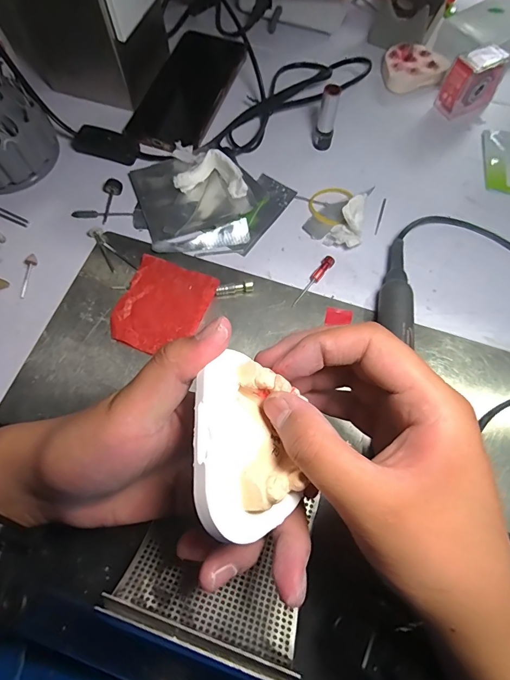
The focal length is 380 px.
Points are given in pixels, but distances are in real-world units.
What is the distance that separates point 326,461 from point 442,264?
26.0cm

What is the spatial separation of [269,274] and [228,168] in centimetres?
10.3

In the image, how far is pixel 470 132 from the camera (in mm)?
401

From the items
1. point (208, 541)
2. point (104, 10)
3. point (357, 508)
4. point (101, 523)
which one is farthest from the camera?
point (104, 10)

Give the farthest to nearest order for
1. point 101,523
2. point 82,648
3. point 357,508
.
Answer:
point 82,648
point 101,523
point 357,508

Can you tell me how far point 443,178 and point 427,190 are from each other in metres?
0.023

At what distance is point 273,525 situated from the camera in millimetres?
161

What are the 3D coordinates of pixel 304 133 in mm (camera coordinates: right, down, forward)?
(52, -217, 396)

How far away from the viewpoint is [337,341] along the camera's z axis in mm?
179

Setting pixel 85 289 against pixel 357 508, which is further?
pixel 85 289

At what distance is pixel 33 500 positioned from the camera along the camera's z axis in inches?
7.63

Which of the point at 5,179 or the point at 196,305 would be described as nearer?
the point at 196,305

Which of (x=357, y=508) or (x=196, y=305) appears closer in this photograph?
(x=357, y=508)

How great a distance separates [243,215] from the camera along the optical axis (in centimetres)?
35.2

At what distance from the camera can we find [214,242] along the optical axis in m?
0.343

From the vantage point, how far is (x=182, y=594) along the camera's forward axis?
0.208 m

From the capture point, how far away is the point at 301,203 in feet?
1.198

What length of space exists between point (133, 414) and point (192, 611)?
0.119m

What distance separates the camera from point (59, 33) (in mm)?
365

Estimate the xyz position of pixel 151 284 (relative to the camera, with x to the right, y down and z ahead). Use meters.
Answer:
(-0.089, -0.048, 0.325)

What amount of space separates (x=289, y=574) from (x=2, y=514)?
15.0 cm

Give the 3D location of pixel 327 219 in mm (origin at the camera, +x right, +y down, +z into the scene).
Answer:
(68, -113, 353)

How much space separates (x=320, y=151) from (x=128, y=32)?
0.208 metres
